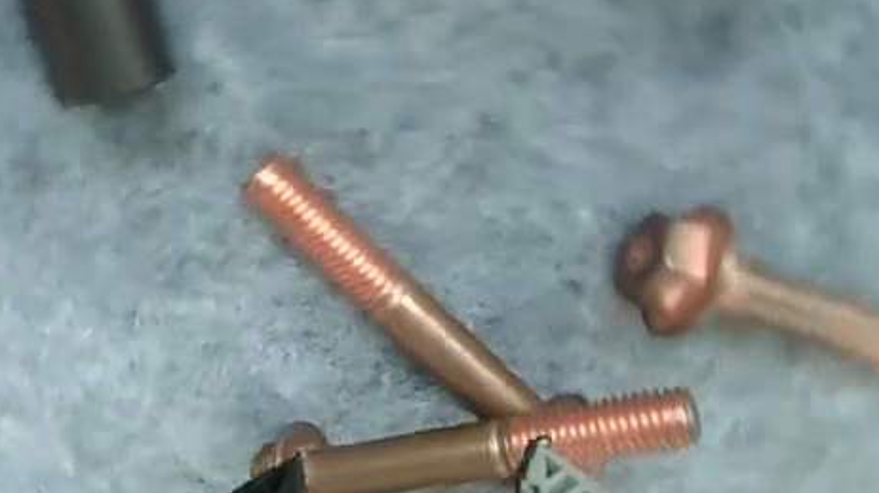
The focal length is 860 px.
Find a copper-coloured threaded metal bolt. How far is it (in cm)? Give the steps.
Location: (280, 193)
Edges: (259, 170), (513, 414)
Size in pixels = sqrt((513 - 259)**2 + (414 - 170)**2) = 352 px
True size ~ 5.9 cm
Depth = focal length * true size / size in pixels = 860 * 5.9 / 352 = 14.4 cm
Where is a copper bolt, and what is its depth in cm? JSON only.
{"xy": [682, 271], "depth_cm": 13.0}
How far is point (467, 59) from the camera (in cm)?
12.9
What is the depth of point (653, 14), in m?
0.123
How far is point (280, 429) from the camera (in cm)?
16.4
